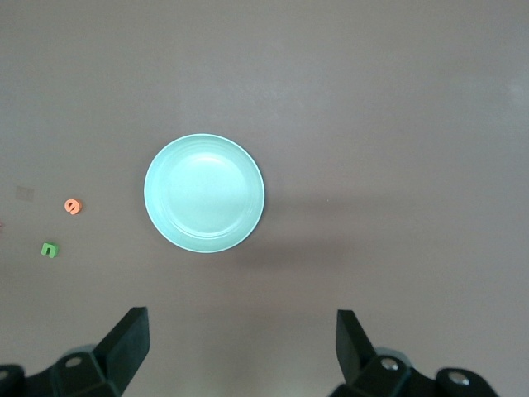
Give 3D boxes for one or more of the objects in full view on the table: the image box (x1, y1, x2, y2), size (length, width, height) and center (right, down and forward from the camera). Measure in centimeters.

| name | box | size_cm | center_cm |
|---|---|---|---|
| light turquoise plate | [144, 134, 264, 253] | [19.4, 19.3, 2.1] | [-9.9, -0.8, 54.1] |

